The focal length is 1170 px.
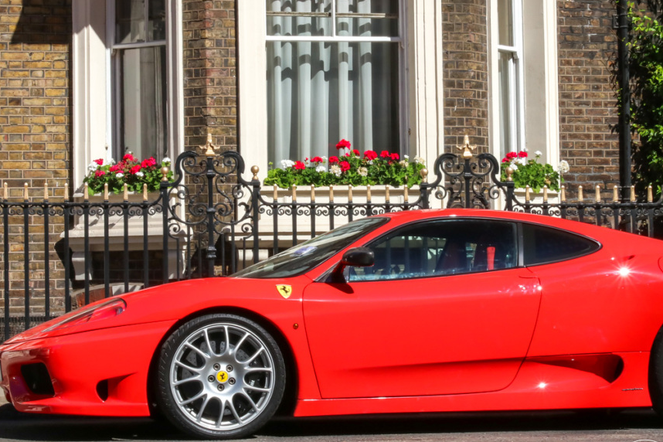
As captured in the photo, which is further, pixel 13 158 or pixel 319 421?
pixel 13 158

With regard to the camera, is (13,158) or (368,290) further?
(13,158)

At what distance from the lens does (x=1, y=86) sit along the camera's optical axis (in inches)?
464

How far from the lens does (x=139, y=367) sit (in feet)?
20.9

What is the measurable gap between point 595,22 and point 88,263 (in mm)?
6404

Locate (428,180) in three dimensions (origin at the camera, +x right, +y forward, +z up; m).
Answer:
(0.94, 11.32, 0.39)

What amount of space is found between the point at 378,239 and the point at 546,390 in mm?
1296

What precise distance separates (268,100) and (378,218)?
4.60 metres

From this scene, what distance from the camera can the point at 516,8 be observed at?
12662 mm

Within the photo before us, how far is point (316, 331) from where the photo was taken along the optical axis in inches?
256

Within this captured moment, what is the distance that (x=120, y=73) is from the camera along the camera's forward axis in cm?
1200

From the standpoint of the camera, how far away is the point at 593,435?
262 inches

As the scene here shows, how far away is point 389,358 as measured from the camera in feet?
21.5

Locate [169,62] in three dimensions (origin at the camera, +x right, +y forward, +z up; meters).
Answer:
(-1.58, 11.39, 1.55)

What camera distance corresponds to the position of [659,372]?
6.75 metres

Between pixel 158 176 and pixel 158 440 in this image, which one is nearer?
pixel 158 440

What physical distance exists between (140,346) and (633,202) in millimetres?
5240

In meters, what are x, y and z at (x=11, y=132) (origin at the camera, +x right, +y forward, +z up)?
(-3.22, 11.78, 0.89)

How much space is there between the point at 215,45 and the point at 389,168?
6.71 feet

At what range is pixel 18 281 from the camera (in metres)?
11.8

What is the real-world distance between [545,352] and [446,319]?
2.01ft
